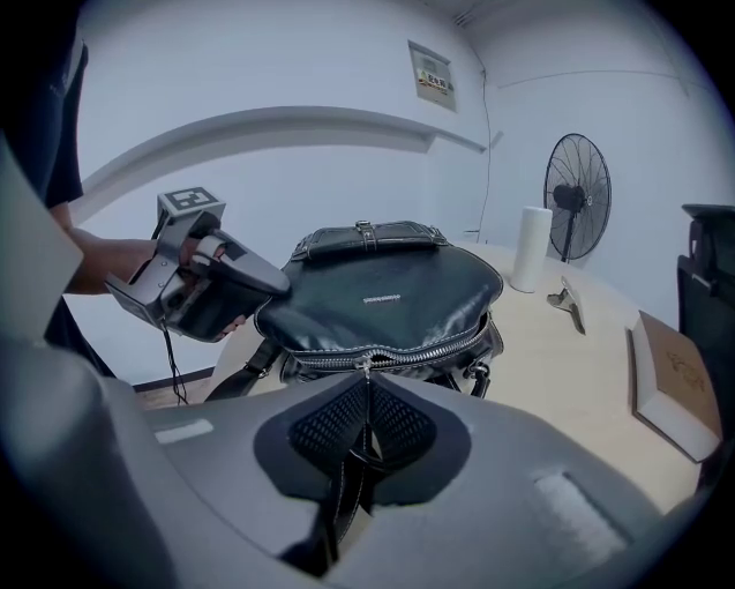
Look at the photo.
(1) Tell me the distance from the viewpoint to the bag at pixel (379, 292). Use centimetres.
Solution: About 17.6 cm.
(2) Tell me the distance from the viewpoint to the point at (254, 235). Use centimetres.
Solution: About 79.2 cm.
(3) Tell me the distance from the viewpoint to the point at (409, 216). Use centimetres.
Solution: About 115.8 cm.
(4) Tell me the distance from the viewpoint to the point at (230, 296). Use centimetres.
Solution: About 18.1 cm.
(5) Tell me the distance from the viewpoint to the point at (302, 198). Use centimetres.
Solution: About 83.3 cm.
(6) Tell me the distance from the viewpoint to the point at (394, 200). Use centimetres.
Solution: About 106.5 cm.
